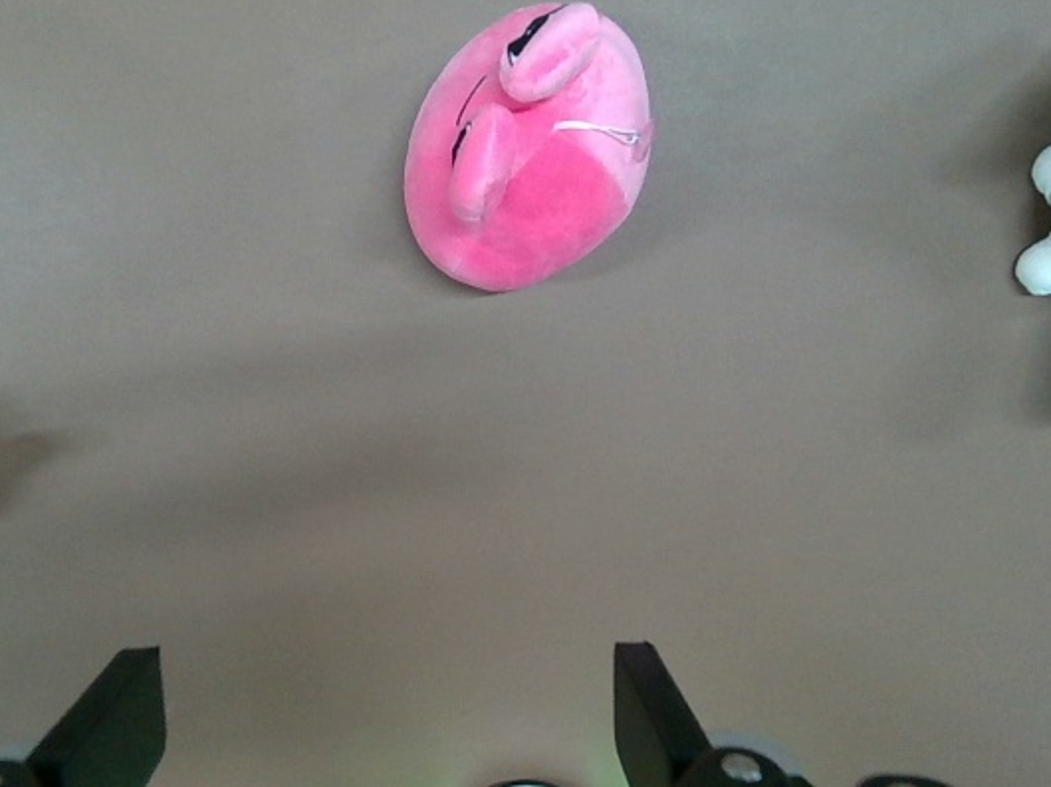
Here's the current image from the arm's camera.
> Does the toy at (530, 141) surpass 120 mm in width? (Y/N)
Y
> I'd like the distance from the camera to the toy at (530, 141).
I'd estimate 436 mm.
